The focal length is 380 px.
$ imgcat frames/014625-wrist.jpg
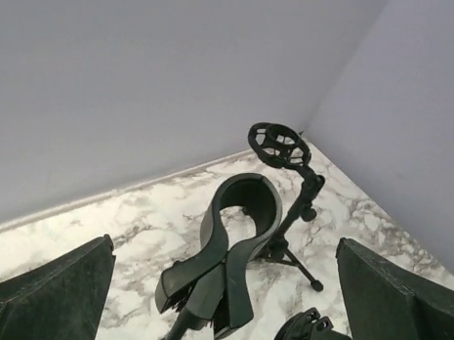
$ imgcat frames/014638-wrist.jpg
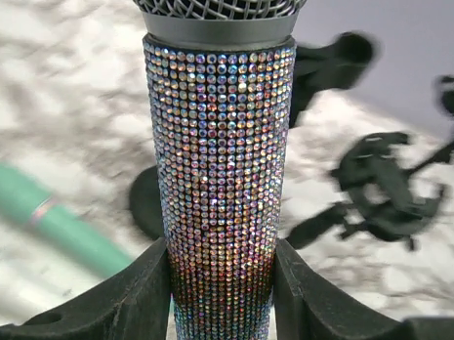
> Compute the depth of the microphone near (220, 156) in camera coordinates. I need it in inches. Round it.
4 inches
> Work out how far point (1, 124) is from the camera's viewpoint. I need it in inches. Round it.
18 inches
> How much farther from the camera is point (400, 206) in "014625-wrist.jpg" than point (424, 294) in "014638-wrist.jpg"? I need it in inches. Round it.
11 inches
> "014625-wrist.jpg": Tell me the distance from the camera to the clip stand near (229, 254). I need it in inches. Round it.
8 inches
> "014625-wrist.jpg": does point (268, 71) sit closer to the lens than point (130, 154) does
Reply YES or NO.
NO
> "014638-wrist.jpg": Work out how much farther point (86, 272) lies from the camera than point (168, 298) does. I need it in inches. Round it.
11 inches
